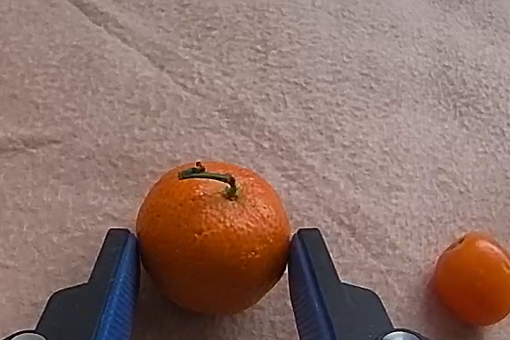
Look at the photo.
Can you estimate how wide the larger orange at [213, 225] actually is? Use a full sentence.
In reality, the larger orange at [213, 225] is 3.3 centimeters wide.
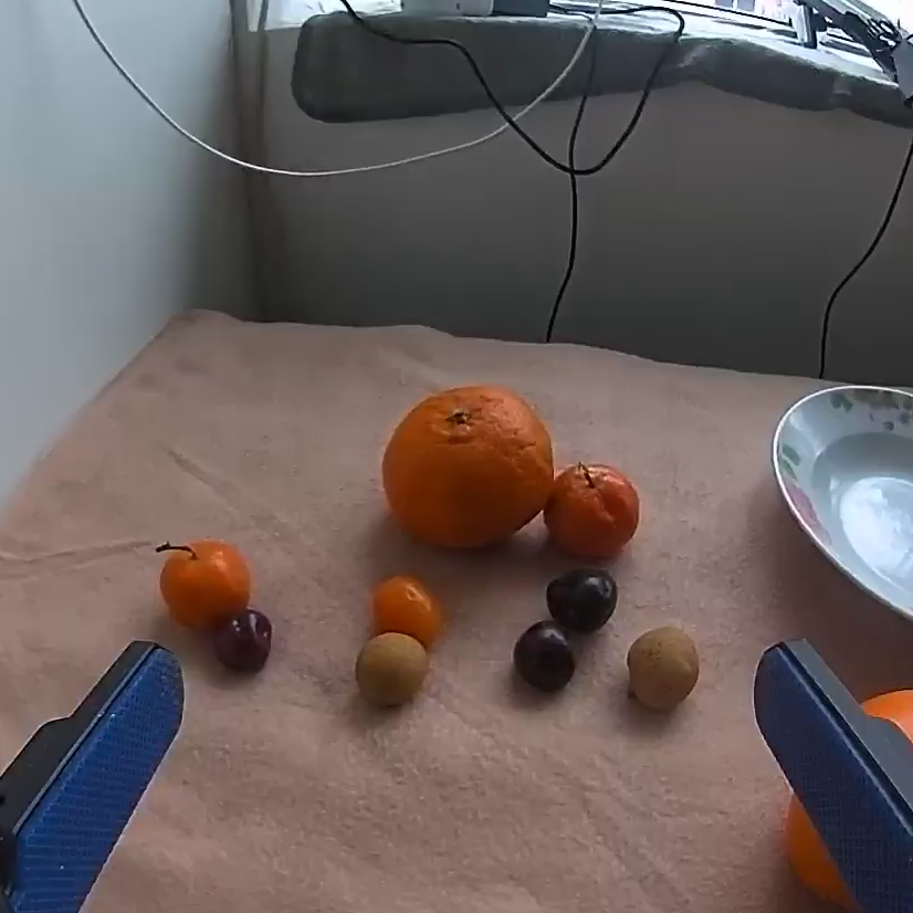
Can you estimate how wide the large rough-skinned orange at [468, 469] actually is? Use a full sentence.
In reality, the large rough-skinned orange at [468, 469] is 6.9 centimeters wide.
